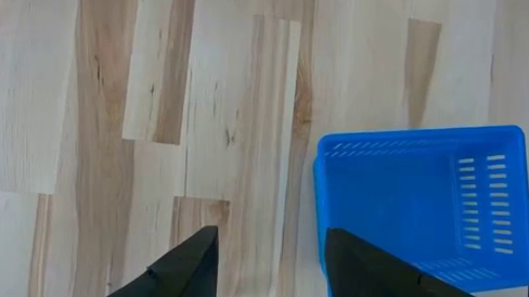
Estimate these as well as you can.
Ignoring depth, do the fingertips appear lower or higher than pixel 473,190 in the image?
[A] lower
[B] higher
A
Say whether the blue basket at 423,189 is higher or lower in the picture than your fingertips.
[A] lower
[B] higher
B
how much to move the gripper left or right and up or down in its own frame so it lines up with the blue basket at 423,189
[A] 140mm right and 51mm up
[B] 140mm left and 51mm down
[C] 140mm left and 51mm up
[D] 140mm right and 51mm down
D
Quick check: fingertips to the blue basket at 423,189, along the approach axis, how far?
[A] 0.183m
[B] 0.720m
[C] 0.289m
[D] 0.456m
A
